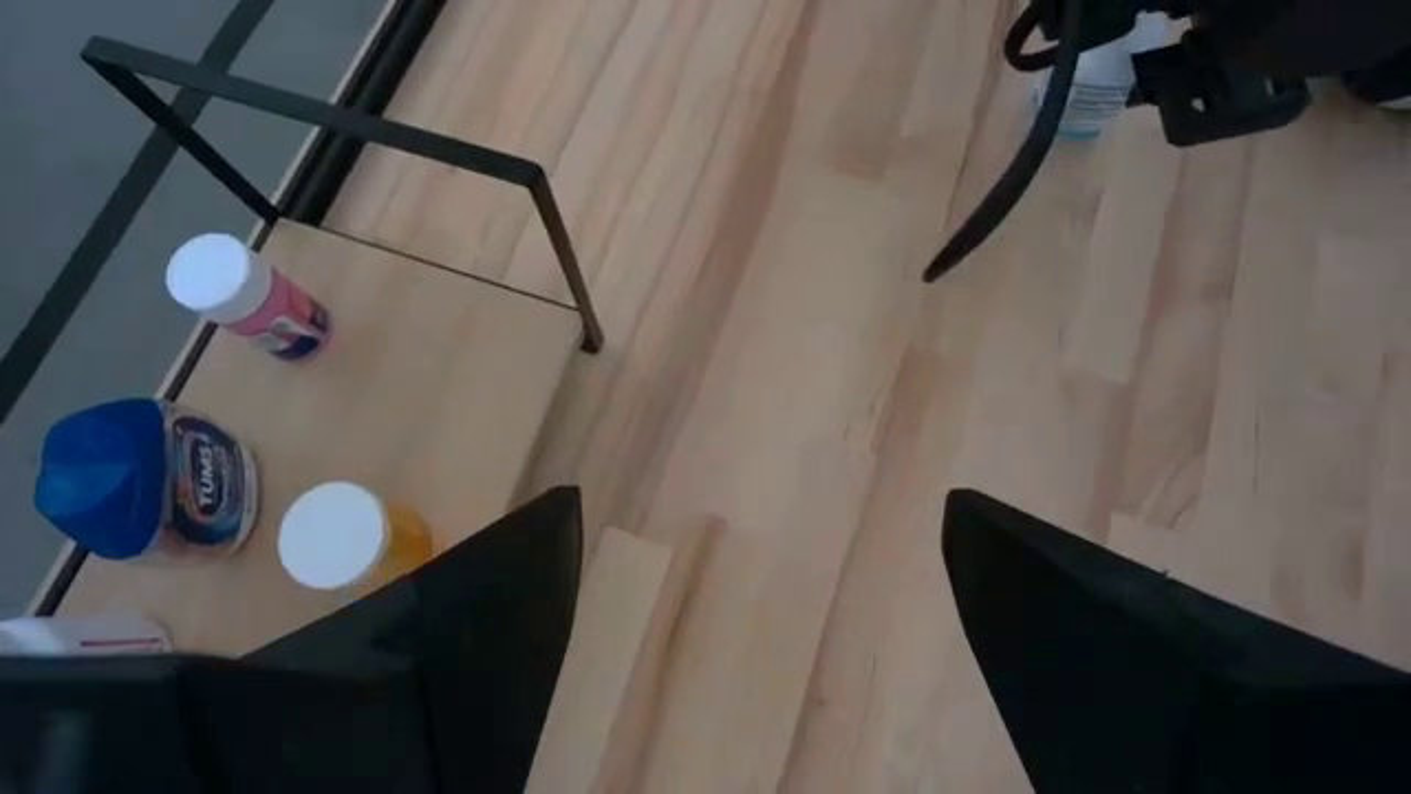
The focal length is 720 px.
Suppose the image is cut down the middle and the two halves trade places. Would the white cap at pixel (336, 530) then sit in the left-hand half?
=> no
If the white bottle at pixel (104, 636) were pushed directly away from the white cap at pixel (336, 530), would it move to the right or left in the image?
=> left
